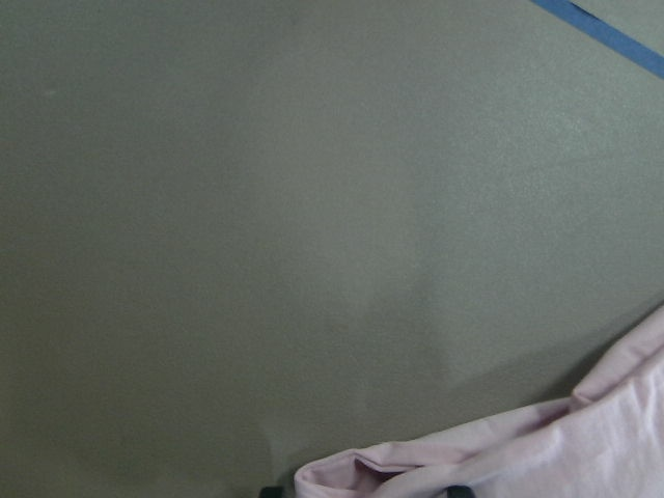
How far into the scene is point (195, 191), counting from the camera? approximately 174 millimetres
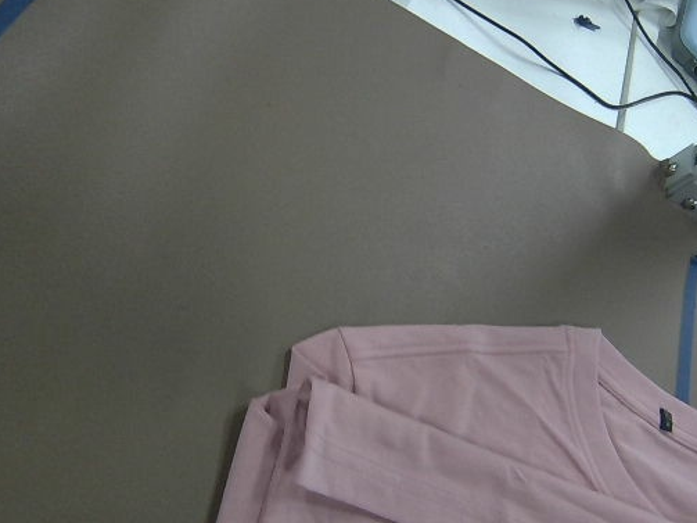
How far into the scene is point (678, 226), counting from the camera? approximately 411 millimetres
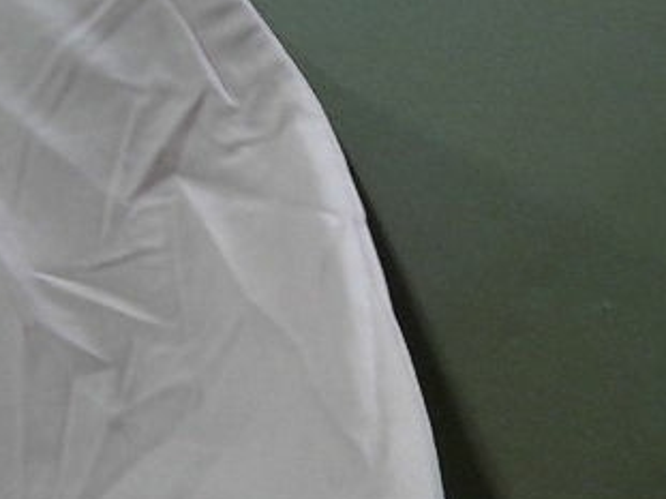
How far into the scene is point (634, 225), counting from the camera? approximately 273 millimetres
